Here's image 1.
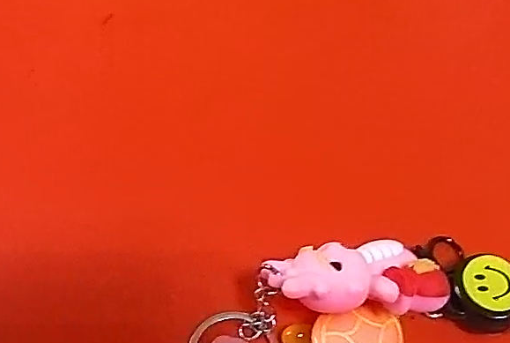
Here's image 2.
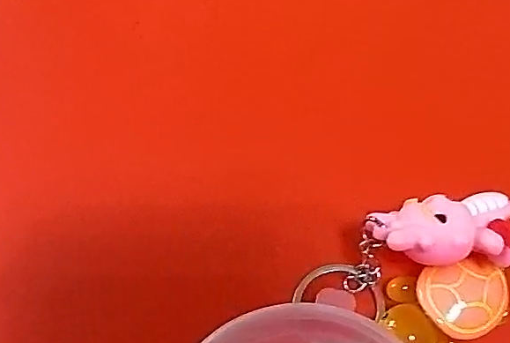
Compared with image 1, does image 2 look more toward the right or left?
left

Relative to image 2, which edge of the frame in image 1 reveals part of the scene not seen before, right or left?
right

